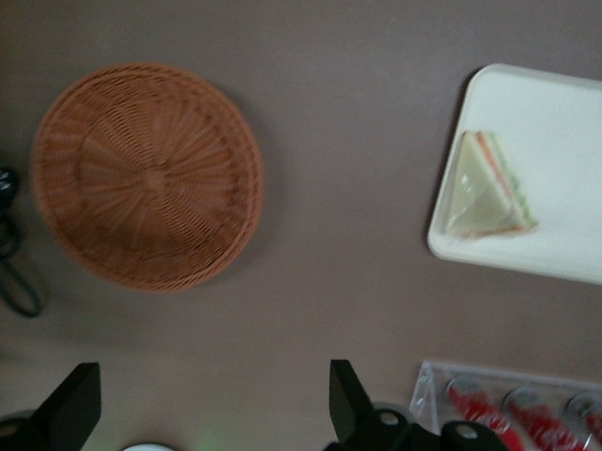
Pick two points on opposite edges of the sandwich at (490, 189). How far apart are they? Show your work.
Physical size ≈ 14.5 cm
Opposite edges: (490, 132), (490, 235)
Apparent size = 235 − 132 = 103 px
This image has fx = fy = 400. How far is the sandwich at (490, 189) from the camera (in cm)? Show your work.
Distance from the camera = focal length × physical size / apparent size = 400 × 14.5 / 103 = 56.3 cm
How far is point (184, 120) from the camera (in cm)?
52.2
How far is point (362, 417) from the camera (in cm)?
11.0
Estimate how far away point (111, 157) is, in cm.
53.5
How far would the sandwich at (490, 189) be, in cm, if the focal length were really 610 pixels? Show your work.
Distance from the camera = focal length × physical size / apparent size = 610 × 14.5 / 103 = 85.9 cm
